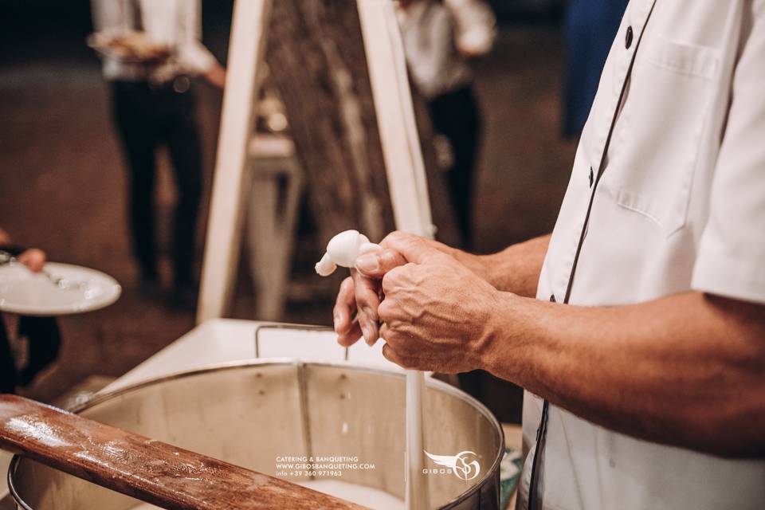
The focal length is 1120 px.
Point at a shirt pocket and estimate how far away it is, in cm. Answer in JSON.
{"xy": [661, 130], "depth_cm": 82.5}
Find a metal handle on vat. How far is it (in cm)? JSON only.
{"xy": [290, 328], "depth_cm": 117.5}
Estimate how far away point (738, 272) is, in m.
0.733
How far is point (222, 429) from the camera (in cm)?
113.0
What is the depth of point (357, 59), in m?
1.502
